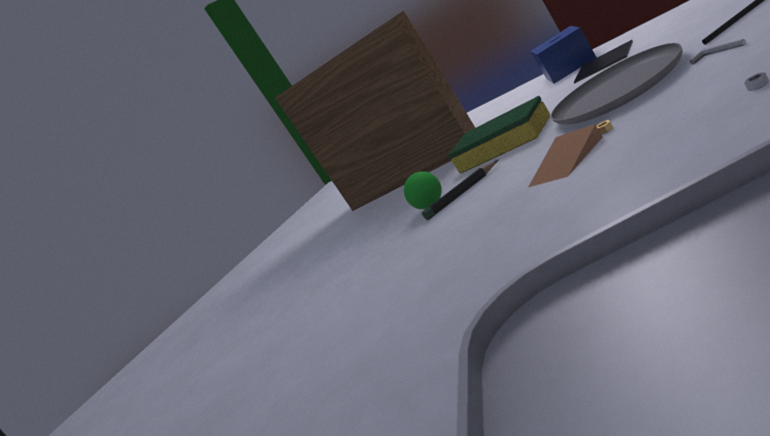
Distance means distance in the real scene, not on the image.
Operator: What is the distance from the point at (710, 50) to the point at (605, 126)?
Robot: 12.5 cm
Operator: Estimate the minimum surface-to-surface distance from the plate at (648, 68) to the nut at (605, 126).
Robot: 2.7 cm
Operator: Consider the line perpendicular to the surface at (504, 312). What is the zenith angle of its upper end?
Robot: 90 degrees
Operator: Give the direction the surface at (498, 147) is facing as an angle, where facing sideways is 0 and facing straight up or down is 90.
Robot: 0 degrees
